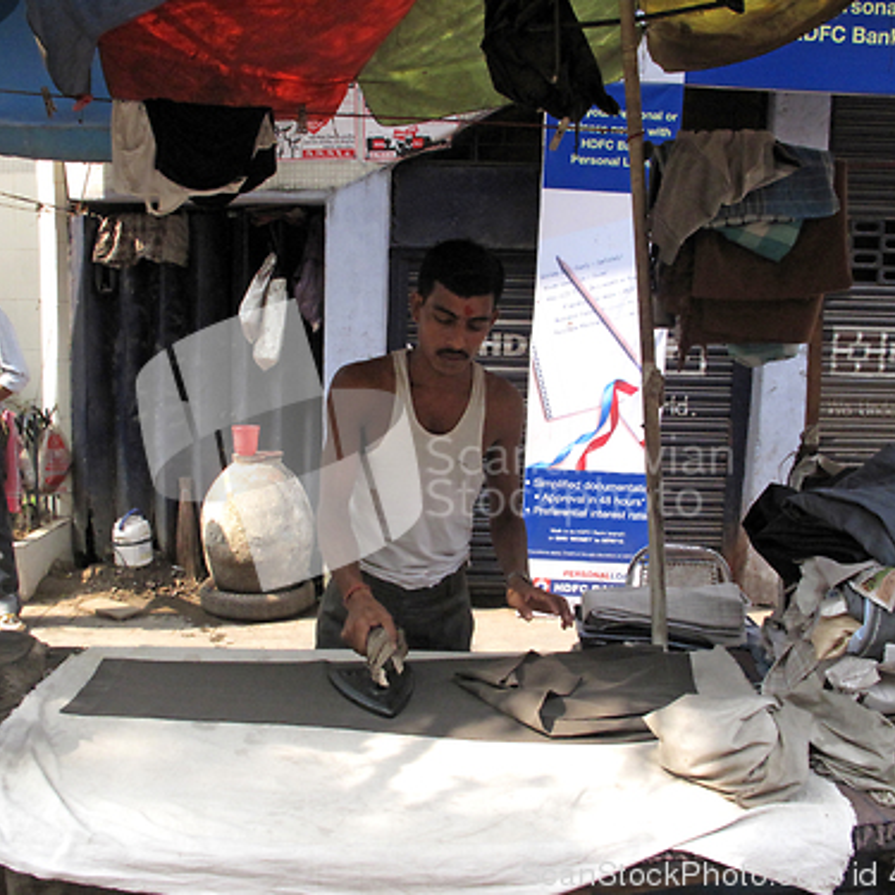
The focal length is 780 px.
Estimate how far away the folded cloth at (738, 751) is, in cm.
151.6
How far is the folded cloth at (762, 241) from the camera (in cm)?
224.8
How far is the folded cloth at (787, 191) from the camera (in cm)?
222.9
